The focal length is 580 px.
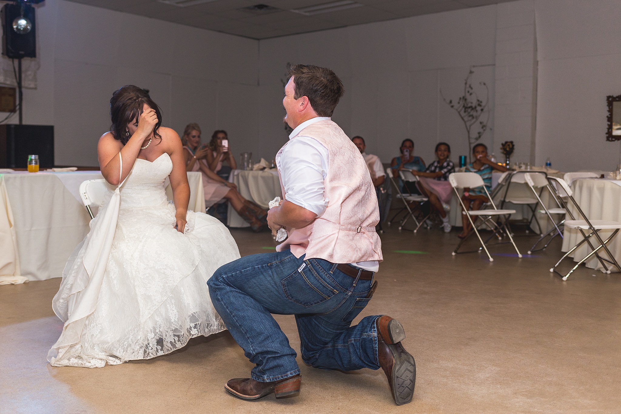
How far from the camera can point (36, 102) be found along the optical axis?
8.95 metres

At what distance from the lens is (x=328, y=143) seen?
2047 mm

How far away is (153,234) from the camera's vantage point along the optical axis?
2814 millimetres

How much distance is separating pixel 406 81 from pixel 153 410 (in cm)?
911

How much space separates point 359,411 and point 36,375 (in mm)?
1418

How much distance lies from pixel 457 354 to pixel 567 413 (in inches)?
28.6

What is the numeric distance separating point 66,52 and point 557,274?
7.94m

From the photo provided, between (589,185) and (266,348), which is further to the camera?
(589,185)

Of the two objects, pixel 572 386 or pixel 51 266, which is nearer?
pixel 572 386

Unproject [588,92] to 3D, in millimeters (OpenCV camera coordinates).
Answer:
(4044, -1670, 8484)

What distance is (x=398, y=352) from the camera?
2223 millimetres

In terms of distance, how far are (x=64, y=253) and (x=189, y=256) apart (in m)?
2.28

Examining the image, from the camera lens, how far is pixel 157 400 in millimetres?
2283

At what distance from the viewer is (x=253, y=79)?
12.4m

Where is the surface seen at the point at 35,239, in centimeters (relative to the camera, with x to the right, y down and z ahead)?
(-209, 25, 441)

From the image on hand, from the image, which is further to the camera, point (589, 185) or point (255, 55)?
point (255, 55)

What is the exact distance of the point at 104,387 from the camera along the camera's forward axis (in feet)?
7.88

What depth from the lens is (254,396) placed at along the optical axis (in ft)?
7.41

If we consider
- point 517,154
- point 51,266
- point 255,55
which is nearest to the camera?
point 51,266

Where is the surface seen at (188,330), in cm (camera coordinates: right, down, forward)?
(-56, 57, 268)

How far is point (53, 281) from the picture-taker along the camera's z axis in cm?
444

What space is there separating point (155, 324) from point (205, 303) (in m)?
0.25

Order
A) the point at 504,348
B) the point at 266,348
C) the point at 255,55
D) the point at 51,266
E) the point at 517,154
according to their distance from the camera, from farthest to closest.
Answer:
the point at 255,55 → the point at 517,154 → the point at 51,266 → the point at 504,348 → the point at 266,348
